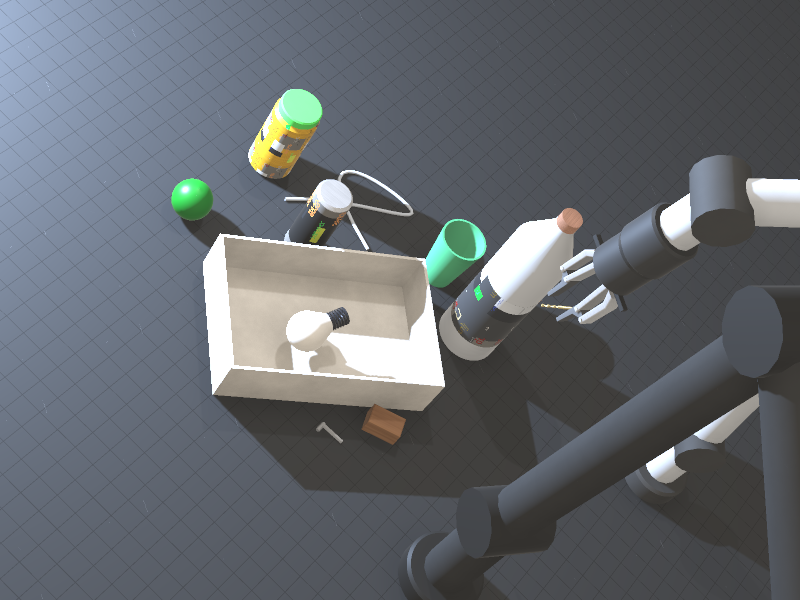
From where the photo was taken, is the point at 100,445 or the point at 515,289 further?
the point at 515,289

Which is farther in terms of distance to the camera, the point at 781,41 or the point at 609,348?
the point at 781,41

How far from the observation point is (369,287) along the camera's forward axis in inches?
86.31

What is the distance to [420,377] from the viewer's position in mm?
2130

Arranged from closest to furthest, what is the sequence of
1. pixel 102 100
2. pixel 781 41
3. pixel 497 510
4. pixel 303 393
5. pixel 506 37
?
pixel 497 510 → pixel 303 393 → pixel 102 100 → pixel 506 37 → pixel 781 41

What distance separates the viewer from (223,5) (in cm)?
235.3

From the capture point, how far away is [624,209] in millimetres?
2488

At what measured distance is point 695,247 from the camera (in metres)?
1.760

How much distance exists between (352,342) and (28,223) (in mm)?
461

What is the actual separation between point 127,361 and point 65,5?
1.890 ft

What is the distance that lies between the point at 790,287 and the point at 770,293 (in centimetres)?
3.5

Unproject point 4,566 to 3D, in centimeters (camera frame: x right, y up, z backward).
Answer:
(-45.3, -30.5, -177.6)

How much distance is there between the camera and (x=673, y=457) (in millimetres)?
2143

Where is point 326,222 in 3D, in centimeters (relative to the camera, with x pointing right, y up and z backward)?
(-9.9, 10.4, -208.9)

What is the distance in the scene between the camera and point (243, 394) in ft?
6.605

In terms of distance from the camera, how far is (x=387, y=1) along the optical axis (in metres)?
2.505

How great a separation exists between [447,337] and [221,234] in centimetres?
36.4
